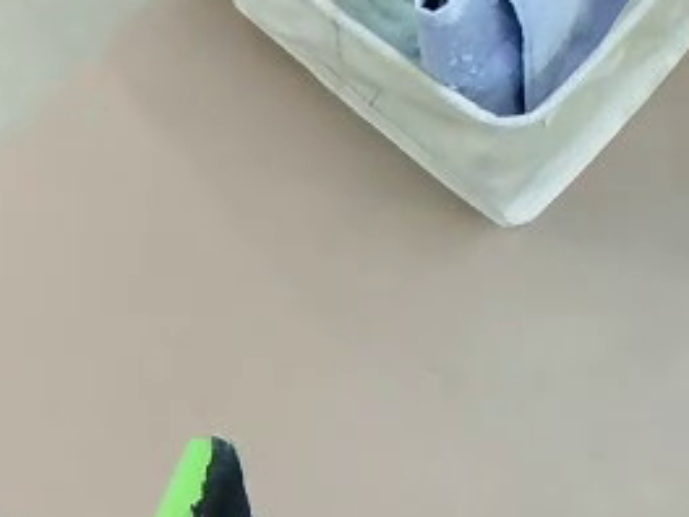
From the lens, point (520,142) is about 51.2 centimeters away.
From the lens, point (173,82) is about 66.8 centimeters away.
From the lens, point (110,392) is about 60.9 centimeters away.
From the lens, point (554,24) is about 51.8 centimeters away.
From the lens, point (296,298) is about 61.2 centimeters away.
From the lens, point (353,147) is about 63.7 centimeters away.
